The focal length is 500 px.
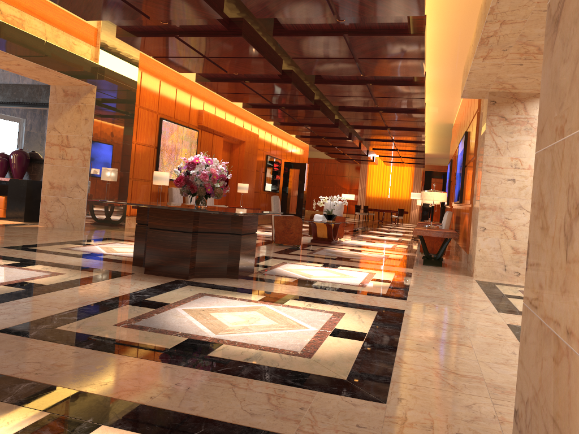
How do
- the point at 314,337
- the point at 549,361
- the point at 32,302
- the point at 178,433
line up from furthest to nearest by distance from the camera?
the point at 32,302
the point at 314,337
the point at 178,433
the point at 549,361

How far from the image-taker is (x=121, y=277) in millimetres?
5054

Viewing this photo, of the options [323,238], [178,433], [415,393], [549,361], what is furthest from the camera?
[323,238]

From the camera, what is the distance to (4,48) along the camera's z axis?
290 inches

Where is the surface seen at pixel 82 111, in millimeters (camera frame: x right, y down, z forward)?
(-3934, -1632, 9512)

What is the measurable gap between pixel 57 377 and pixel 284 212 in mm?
19307

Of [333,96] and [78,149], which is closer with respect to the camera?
[78,149]

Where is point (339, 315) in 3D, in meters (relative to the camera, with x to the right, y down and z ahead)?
(0.41, 0.98, 4.14)

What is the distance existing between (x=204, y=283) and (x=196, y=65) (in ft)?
18.2

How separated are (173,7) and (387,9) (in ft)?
8.98

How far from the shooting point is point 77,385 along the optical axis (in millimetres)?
2292

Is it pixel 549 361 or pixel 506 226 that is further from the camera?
pixel 506 226

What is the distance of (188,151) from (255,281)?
27.4ft

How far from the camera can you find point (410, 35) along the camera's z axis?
6836mm

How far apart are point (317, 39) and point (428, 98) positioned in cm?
821

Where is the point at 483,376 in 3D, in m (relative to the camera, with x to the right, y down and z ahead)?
(1.12, 1.04, 2.89)

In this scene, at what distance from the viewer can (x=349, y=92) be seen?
10.7 m

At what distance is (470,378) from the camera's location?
2.84 metres

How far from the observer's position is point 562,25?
172cm

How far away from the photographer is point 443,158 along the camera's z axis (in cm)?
3092

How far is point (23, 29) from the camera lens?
780cm

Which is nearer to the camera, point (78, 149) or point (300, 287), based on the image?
point (300, 287)

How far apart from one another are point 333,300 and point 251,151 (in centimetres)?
1325
